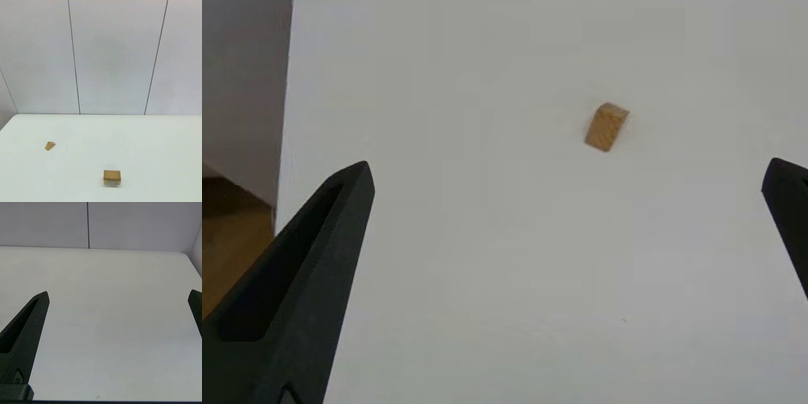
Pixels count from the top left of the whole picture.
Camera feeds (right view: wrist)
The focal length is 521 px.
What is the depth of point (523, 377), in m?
0.42
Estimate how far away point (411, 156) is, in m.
0.49
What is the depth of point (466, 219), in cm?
46.4
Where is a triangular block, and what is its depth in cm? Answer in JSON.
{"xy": [606, 126], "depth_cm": 47.5}
